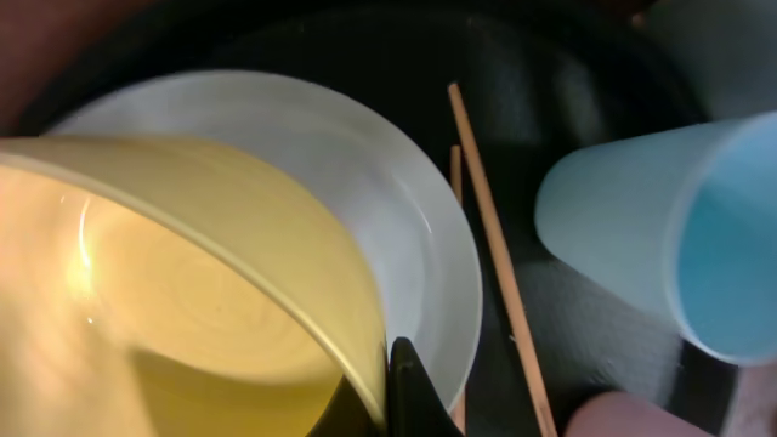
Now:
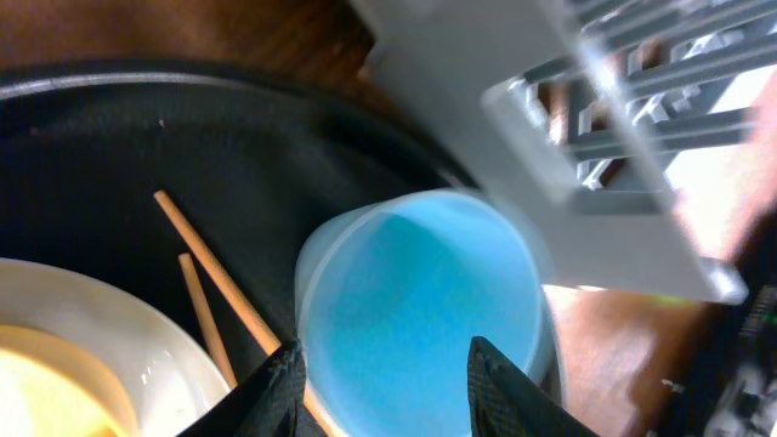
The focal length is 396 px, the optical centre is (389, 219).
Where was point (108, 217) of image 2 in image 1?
[407, 96]
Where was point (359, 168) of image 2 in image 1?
[612, 107]
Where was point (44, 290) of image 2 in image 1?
[365, 142]
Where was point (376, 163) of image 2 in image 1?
[628, 106]
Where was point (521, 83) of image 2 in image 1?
out of view
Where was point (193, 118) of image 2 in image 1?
[496, 23]
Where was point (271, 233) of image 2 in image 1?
[526, 148]
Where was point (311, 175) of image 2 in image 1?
[572, 103]
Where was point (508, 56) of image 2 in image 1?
out of view
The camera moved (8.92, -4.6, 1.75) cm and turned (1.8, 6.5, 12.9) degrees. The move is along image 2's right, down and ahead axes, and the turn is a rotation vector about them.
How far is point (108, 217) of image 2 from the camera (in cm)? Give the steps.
In image 1: (407, 96)
Lens distortion: small
With the camera's turn undone = (407, 96) rotated by (-1.8, -6.5, -12.9) degrees = (336, 113)
Shift in x = 336 − 108 = 228 px
Pixels from centre = 336 − 389 = -53 px
Depth = (focal length × move right − pixels from centre × move ahead) / shift = (396 × 8.92 − (-53) × 1.75) / 228 = (3532.32 − (-92.75)) / 228 = 3625.07 / 228 = 15.9 cm
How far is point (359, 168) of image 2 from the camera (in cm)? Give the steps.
In image 1: (612, 107)
Lens distortion: small
With the camera's turn undone = (612, 107) rotated by (-1.8, -6.5, -12.9) degrees = (528, 86)
Shift in x = 528 − 359 = 169 px
Pixels from centre = 528 − 389 = 139 px
Depth = (focal length × move right − pixels from centre × move ahead) / shift = (396 × 8.92 − 139 × 1.75) / 169 = (3532.32 − 243.25) / 169 = 3289.07 / 169 = 19.5 cm
